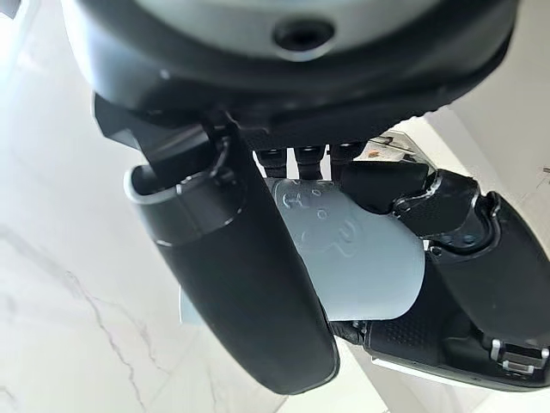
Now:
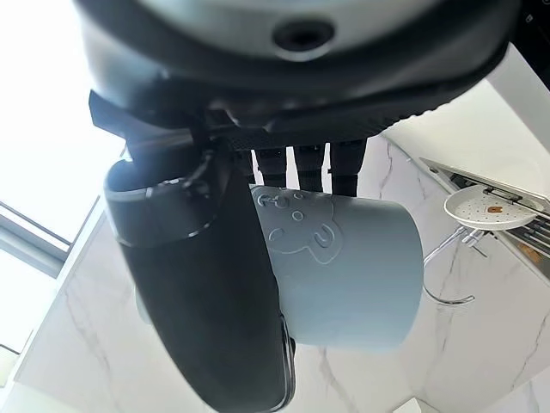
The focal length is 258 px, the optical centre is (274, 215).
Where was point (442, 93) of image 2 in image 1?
on the gripper
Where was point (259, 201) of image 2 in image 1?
moved
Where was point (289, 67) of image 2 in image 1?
on the gripper
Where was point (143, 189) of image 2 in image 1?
moved
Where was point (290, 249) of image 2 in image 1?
moved
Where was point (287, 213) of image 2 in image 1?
moved
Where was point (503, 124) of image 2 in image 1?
hidden
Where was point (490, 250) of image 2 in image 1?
hidden
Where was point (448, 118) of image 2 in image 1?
hidden
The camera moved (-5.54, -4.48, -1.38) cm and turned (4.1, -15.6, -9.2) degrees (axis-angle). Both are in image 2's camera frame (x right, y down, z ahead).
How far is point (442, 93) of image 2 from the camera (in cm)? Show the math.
In image 1: it moves with the camera, so can't triangulate
Estimated depth ≈ 5.5 cm
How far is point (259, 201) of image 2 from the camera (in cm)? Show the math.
In image 1: it moved, so can't triangulate
Estimated depth ≈ 10.8 cm
